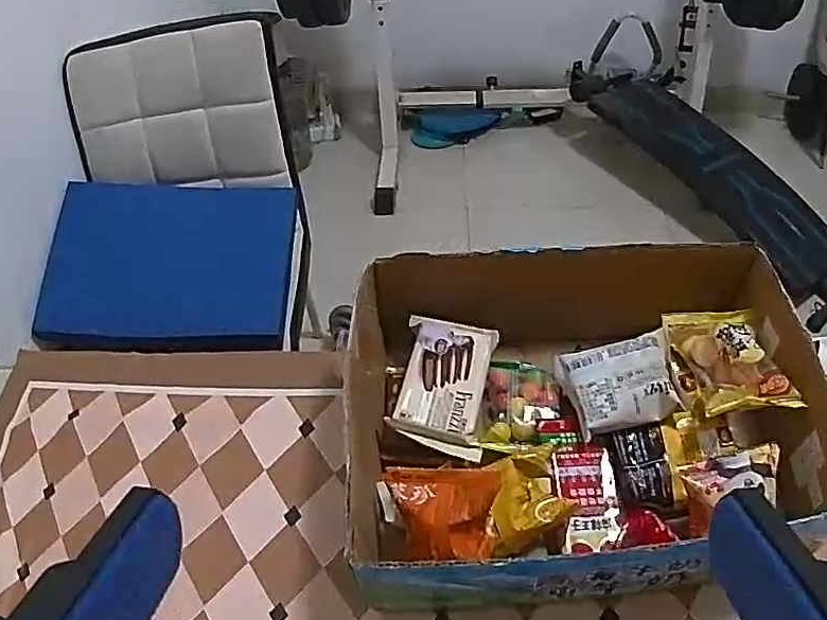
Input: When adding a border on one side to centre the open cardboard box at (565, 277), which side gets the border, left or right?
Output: Right.
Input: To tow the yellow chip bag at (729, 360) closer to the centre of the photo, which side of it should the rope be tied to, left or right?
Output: Left.
